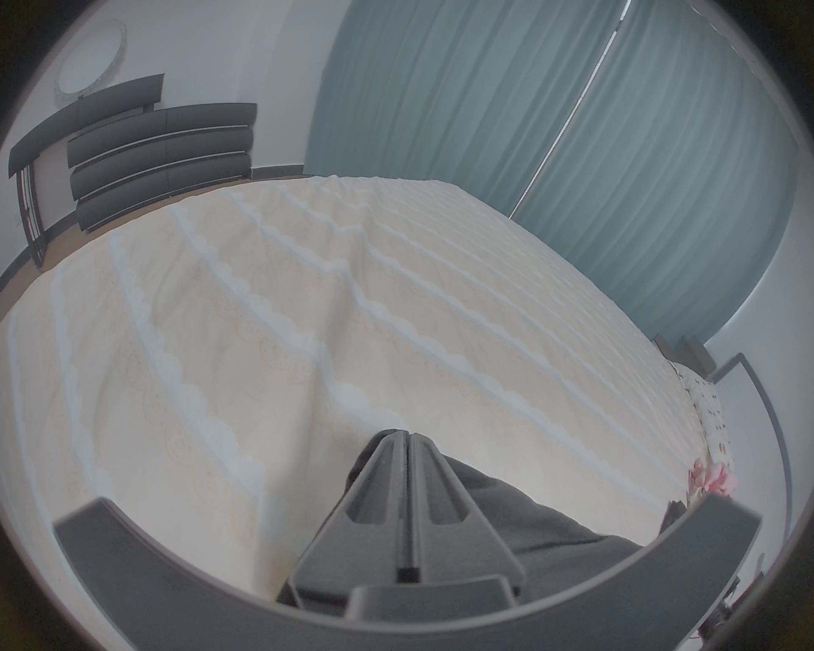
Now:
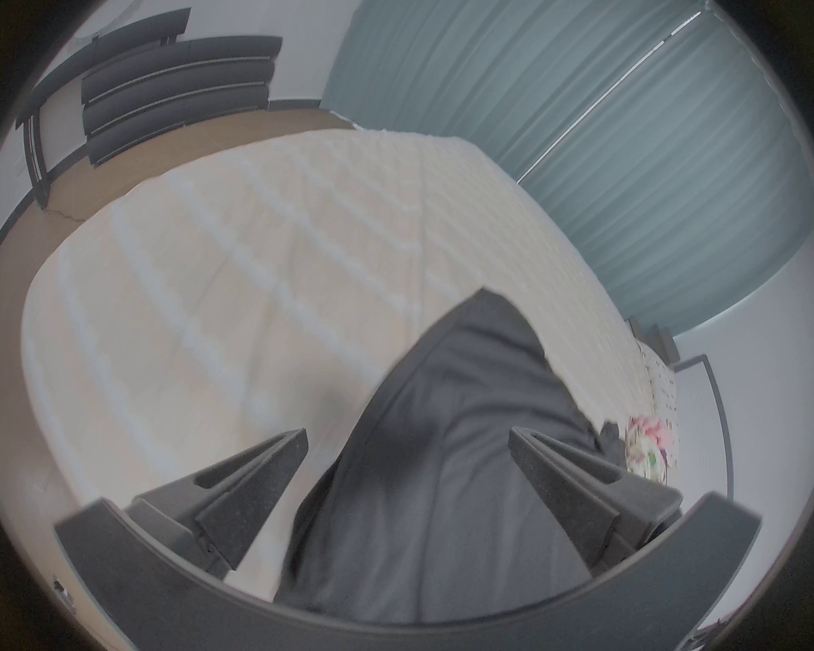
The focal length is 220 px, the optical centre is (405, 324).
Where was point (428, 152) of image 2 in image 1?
[391, 193]
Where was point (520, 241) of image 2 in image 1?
[523, 284]
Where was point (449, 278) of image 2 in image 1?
[384, 394]
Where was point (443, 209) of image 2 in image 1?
[395, 259]
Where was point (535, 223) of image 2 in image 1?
[537, 257]
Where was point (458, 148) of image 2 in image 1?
[435, 188]
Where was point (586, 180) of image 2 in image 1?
[580, 199]
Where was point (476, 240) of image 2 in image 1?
[453, 299]
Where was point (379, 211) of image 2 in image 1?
[270, 282]
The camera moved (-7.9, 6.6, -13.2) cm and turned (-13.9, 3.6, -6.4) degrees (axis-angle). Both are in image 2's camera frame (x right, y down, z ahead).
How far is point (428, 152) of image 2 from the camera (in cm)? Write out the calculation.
In image 1: (391, 193)
Lens distortion: too large to triangulate
Depth by eye ≈ 48.4 cm
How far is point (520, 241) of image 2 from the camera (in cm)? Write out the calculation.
In image 1: (523, 284)
Lens distortion: too large to triangulate
Depth by eye ≈ 47.2 cm
